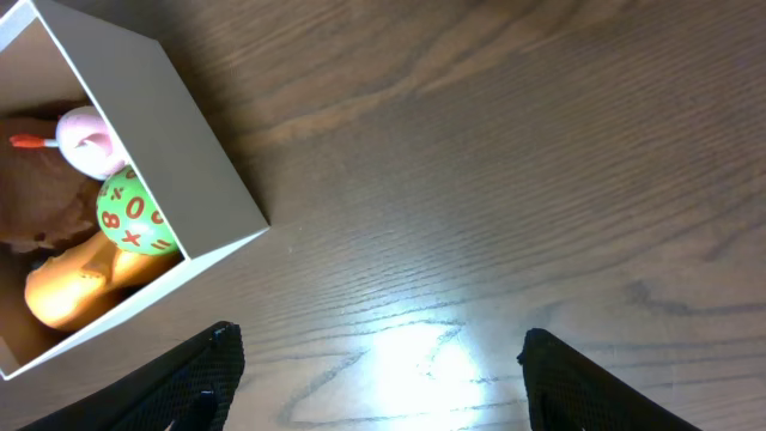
1. Toward the yellow toy at x=93, y=269, does the pink toy at x=91, y=149 need to move up or down in the image?
down
2. Is the pink toy at x=91, y=149 farther right than the robot hand? (yes/no)
no
3. Say left or right: where is the brown plush at x=49, y=193 relative to the gripper in the picture?
left
